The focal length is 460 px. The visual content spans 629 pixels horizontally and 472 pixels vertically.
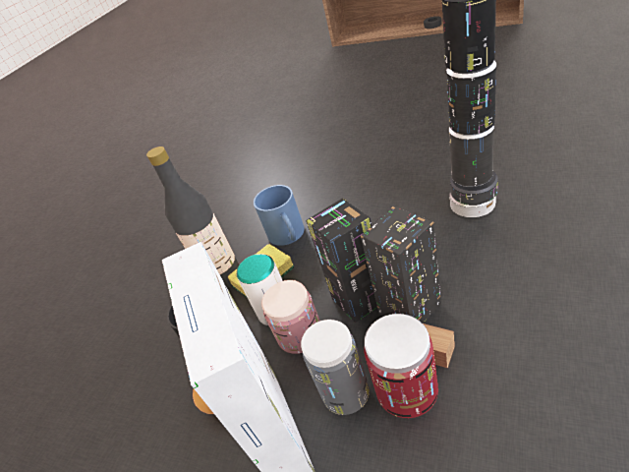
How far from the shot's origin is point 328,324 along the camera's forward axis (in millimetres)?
608

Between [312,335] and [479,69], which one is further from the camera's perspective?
[479,69]

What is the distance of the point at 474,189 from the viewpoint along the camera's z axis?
841 mm

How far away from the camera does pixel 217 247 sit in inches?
33.54

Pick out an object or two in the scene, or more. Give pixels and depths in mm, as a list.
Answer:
- can (472,100): 726 mm
- box (403,264): 627 mm

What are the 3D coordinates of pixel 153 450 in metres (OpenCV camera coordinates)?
(-0.242, 0.323, 0.691)

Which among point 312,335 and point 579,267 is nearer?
point 312,335

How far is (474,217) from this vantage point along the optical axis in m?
0.883

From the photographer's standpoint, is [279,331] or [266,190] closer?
[279,331]

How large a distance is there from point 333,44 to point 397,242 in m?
1.302

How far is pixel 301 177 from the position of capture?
44.54 inches

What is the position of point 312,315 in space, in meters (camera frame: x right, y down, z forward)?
(-0.004, 0.124, 0.722)

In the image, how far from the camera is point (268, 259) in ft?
2.487

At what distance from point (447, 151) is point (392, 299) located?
49.9 cm

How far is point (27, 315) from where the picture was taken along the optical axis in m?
0.997

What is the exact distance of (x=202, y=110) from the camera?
1574mm

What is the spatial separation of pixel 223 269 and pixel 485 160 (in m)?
0.518

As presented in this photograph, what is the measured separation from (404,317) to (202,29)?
2.162m
